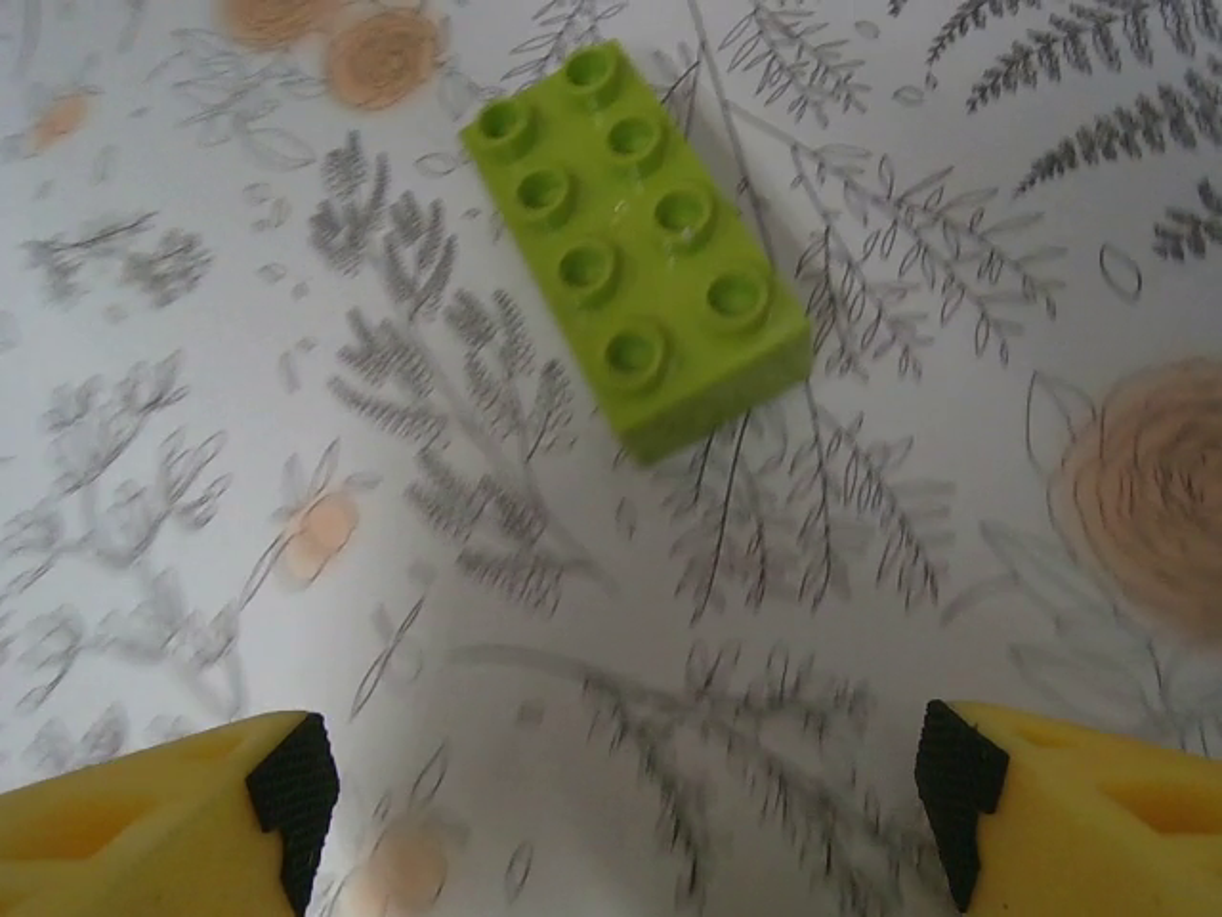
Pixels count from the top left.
[request] How wide is the green brick at (636,249) where the fingers would close on it? Roughly is fine. Spell it out.
[reply] three centimetres
[request] Give an estimate of the overall length of the green brick at (636,249). Roughly is fine. Spell it out.
[reply] seven centimetres
